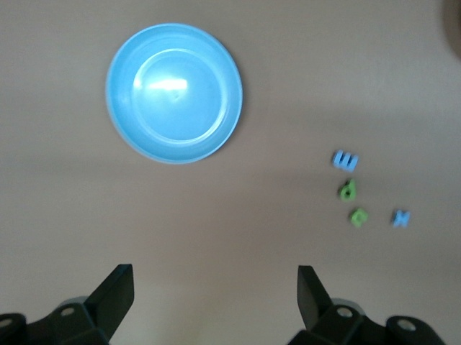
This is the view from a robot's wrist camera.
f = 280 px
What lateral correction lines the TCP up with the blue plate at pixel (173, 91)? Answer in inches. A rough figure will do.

left: 3 inches

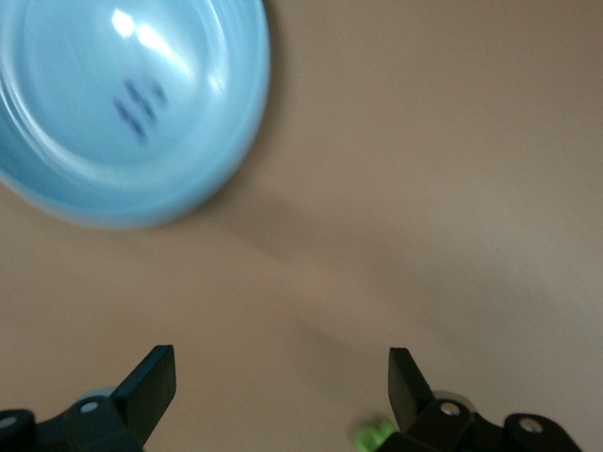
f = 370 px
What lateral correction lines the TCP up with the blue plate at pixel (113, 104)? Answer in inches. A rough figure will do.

left: 4 inches

